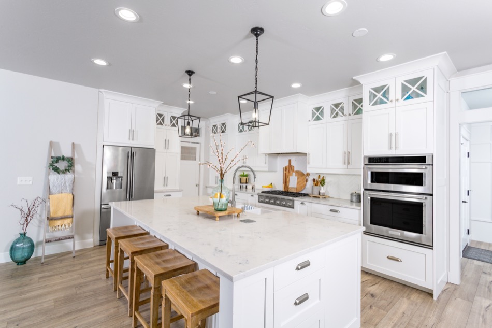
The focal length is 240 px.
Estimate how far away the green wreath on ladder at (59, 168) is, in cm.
365.4
